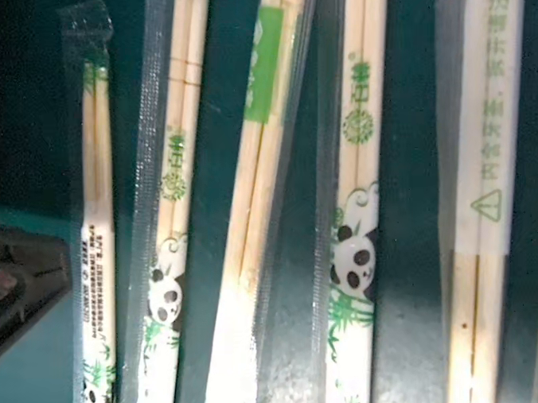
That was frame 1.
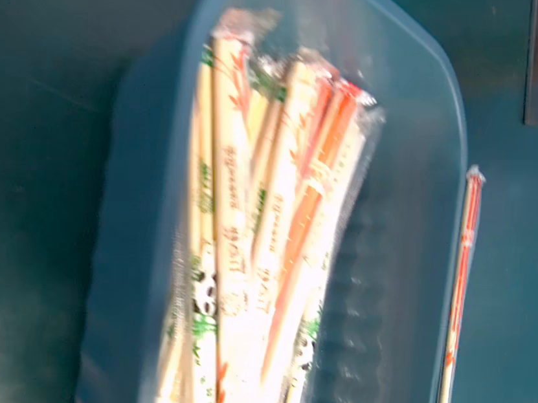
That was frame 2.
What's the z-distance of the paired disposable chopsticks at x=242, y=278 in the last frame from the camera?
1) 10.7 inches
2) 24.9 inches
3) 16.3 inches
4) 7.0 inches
4
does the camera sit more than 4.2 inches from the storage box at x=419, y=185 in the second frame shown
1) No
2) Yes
2
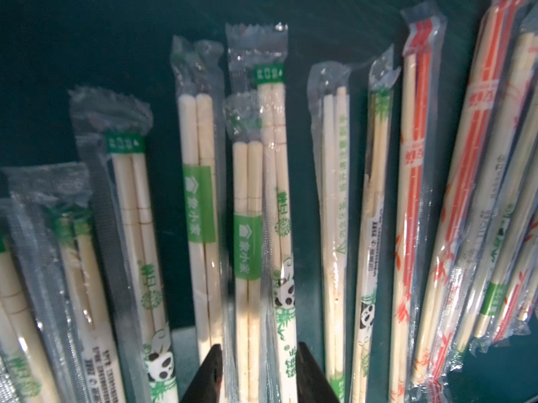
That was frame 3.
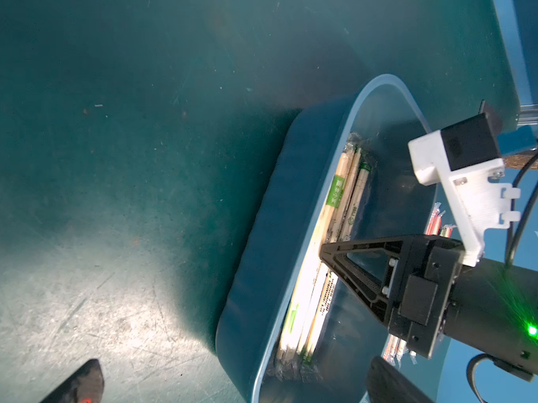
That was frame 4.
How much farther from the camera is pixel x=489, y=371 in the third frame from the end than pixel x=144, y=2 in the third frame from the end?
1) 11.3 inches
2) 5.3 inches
1
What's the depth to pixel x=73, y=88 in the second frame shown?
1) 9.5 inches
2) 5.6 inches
2
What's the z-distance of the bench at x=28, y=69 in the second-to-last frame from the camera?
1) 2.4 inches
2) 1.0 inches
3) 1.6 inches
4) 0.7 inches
1
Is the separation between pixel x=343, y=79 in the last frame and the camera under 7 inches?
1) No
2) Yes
1
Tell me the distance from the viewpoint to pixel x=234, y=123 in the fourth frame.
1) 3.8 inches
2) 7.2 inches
2
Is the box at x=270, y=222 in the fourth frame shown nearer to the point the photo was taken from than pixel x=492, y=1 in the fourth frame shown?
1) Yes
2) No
1
